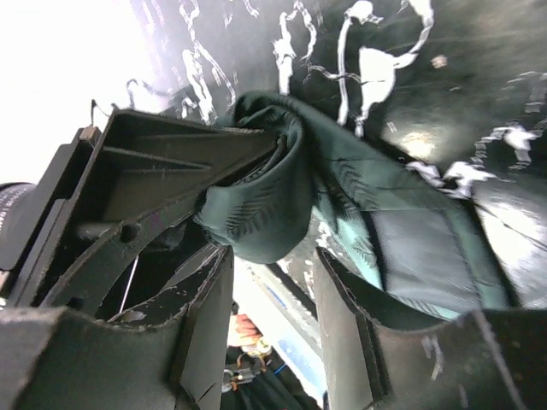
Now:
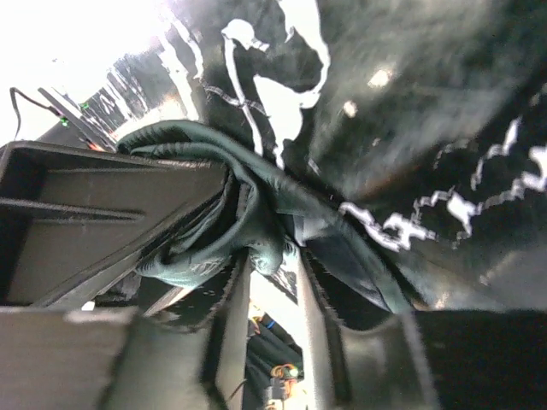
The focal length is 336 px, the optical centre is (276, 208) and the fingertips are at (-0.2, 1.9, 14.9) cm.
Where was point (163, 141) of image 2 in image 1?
[252, 111]
